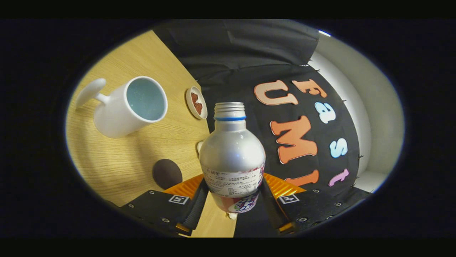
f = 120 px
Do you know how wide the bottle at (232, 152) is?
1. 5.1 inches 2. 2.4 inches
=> 2. 2.4 inches
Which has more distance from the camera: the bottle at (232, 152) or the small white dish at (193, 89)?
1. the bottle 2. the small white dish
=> 2. the small white dish
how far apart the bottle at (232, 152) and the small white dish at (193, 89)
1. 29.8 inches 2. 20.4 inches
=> 2. 20.4 inches
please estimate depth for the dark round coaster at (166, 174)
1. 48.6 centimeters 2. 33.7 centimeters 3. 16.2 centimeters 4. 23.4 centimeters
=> 4. 23.4 centimeters
